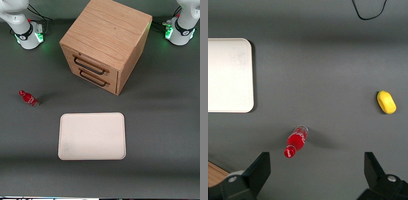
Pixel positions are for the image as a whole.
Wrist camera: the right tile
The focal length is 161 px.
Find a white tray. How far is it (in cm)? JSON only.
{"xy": [219, 75], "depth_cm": 59.4}
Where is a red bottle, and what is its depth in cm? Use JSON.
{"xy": [296, 141], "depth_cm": 47.4}
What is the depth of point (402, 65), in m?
0.577
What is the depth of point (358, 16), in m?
0.562
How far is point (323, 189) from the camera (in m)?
0.631
